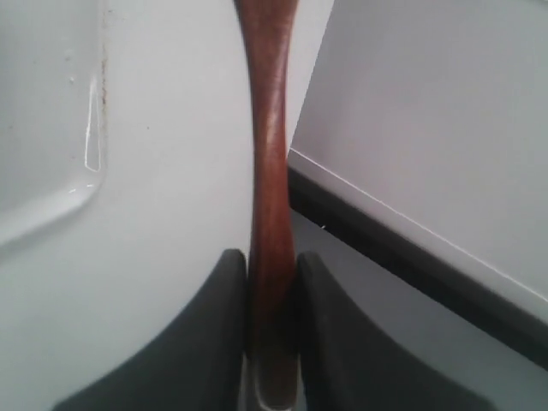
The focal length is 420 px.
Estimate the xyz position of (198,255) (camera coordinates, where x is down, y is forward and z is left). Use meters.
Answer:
(0.091, 0.549, 0.098)

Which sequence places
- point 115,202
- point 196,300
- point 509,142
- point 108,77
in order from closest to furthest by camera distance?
point 196,300, point 108,77, point 115,202, point 509,142

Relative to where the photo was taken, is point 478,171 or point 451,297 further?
point 451,297

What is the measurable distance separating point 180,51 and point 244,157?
20.3 cm

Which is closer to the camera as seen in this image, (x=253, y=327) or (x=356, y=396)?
(x=356, y=396)

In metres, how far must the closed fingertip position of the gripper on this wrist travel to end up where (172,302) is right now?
0.46

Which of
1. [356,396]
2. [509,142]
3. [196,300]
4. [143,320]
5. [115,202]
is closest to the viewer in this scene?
[356,396]

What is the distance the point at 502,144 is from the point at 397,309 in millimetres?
421

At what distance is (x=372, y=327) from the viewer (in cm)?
8.2

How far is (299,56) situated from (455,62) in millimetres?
305

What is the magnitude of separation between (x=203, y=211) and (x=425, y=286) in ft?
2.10

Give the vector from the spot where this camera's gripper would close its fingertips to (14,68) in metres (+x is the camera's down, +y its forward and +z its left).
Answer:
(-0.099, 0.123, 0.147)

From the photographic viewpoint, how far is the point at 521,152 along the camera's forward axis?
694 mm

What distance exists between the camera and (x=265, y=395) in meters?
0.11

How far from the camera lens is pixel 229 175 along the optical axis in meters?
0.52

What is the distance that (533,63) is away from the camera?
0.63 meters

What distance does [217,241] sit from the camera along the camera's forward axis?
578 millimetres

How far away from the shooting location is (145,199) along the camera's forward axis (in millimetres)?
406

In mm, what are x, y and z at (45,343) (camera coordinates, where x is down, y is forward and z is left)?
(141, 381, 203)

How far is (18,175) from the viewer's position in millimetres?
278

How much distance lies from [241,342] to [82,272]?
32.4 cm

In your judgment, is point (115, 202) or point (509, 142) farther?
point (509, 142)

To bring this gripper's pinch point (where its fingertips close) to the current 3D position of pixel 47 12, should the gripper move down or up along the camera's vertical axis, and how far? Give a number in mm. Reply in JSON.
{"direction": "up", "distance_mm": 131}

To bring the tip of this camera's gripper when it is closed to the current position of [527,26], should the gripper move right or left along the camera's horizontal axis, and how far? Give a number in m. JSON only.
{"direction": "right", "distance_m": 0.367}

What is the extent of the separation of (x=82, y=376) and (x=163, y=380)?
0.47 m

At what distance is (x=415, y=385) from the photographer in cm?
6.2

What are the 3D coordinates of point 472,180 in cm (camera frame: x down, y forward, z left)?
(-1.0, 75.7, -35.4)
